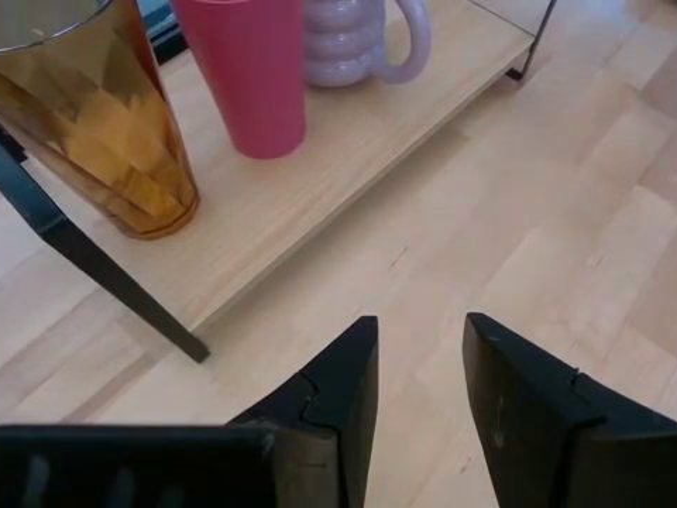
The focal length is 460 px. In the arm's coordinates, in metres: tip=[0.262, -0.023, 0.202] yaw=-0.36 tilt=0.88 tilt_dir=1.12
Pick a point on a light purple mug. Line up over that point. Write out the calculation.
Light purple mug: pixel (347, 61)
Where the gripper would land: (353, 454)
Offset right in the picture ≈ -0.015 m
Offset up in the picture ≈ 0.266 m
Picture right, in the arm's axes = (cos(yaw), sin(yaw)) = (cos(-0.36), sin(-0.36)) = (0.936, -0.352)
Picture up, in the arm's axes = (-sin(yaw), cos(yaw)) = (0.352, 0.936)
Move = offset right × picture right + offset up × picture up = -0.015 × (0.936, -0.352) + 0.266 × (0.352, 0.936) = (0.080, 0.254) m
New position = tip + move = (0.262, -0.023) + (0.080, 0.254) = (0.342, 0.231) m
Distance to move = √(0.080² + 0.254²) = 0.266 m
Lined up already (within 0.02 m)? 0.266 ≥ 0.02, so no
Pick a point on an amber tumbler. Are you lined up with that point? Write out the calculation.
Amber tumbler: pixel (50, 61)
Where the gripper would land: (353, 454)
Offset right in the picture ≈ -0.133 m
Offset up in the picture ≈ 0.117 m
Picture right, in the arm's axes = (cos(yaw), sin(yaw)) = (cos(-0.36), sin(-0.36)) = (0.936, -0.352)
Picture up, in the arm's axes = (-sin(yaw), cos(yaw)) = (0.352, 0.936)
Move = offset right × picture right + offset up × picture up = -0.133 × (0.936, -0.352) + 0.117 × (0.352, 0.936) = (-0.083, 0.156) m
New position = tip + move = (0.262, -0.023) + (-0.083, 0.156) = (0.179, 0.133) m
Distance to move = √((-0.083)² + 0.156²) = 0.177 m
Lined up (within 0.02 m)? 0.177 ≥ 0.02, so no
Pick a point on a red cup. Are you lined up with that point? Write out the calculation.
Red cup: pixel (241, 33)
Where the gripper would land: (353, 454)
Offset right in the picture ≈ -0.073 m
Offset up in the picture ≈ 0.187 m
Picture right, in the arm's axes = (cos(yaw), sin(yaw)) = (cos(-0.36), sin(-0.36)) = (0.936, -0.352)
Picture up, in the arm's axes = (-sin(yaw), cos(yaw)) = (0.352, 0.936)
Move = offset right × picture right + offset up × picture up = -0.073 × (0.936, -0.352) + 0.187 × (0.352, 0.936) = (-0.003, 0.201) m
New position = tip + move = (0.262, -0.023) + (-0.003, 0.201) = (0.259, 0.178) m
Distance to move = √((-0.003)² + 0.201²) = 0.201 m
Lined up (within 0.02 m)? 0.201 ≥ 0.02, so no
